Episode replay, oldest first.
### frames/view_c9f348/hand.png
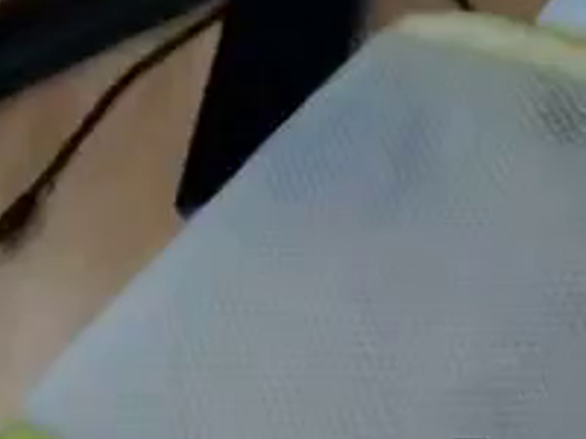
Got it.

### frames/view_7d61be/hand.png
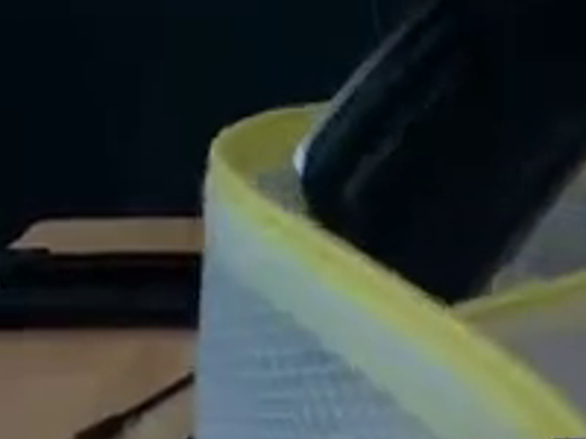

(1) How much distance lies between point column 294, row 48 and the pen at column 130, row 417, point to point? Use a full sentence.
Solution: Going straight from point column 294, row 48 to the pen at column 130, row 417 covers 79.0 centimeters.
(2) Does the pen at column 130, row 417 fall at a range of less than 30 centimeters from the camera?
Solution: no
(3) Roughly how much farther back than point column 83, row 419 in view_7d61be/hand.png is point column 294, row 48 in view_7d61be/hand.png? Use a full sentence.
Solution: The depth offset of point column 294, row 48 in view_7d61be/hand.png relative to point column 83, row 419 in view_7d61be/hand.png is 70.8 centimeters.
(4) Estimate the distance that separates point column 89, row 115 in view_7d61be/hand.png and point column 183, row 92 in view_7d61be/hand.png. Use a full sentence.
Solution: The estimated distance from point column 183, row 92 in view_7d61be/hand.png to point column 89, row 115 in view_7d61be/hand.png is 14.6 centimeters.
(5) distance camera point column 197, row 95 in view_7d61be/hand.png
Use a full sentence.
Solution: Relative to the camera, point column 197, row 95 in view_7d61be/hand.png sits at a depth of 131.8 centimeters.
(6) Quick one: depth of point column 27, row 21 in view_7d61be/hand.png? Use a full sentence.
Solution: The z-distance from the camera to point column 27, row 21 in view_7d61be/hand.png is 137.3 centimeters.
